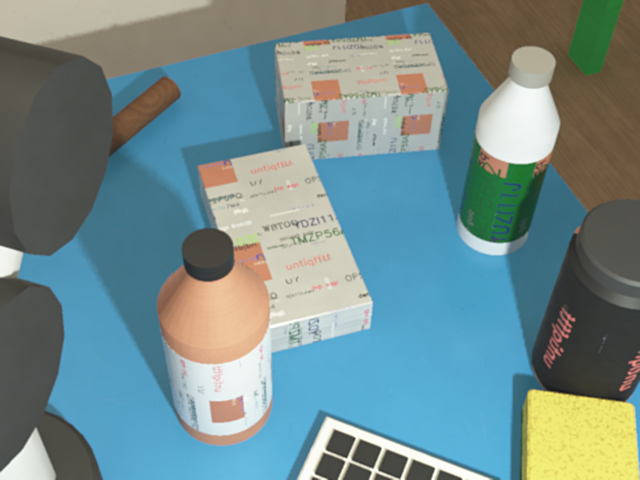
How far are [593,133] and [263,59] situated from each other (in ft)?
4.489

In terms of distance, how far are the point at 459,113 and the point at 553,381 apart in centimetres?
30.2

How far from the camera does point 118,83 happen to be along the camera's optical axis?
904 mm

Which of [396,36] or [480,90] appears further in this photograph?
[480,90]

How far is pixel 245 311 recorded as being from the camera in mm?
577

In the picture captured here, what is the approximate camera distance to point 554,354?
66.5cm

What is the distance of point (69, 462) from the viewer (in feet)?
2.034

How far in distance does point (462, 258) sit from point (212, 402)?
25.8 centimetres

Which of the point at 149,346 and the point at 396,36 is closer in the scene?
the point at 149,346

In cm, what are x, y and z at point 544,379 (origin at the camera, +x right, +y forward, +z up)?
(16.1, 69.1, -10.0)

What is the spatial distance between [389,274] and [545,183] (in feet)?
0.567

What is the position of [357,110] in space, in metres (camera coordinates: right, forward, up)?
(0.031, 0.808, 0.108)

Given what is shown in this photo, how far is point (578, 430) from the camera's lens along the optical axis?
650 millimetres

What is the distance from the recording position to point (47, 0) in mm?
1080

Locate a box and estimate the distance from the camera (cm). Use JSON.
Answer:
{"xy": [360, 95], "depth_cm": 79.8}

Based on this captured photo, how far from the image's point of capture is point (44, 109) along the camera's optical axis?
43.2 cm

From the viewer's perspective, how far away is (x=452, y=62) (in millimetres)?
935

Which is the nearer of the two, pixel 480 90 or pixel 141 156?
pixel 141 156
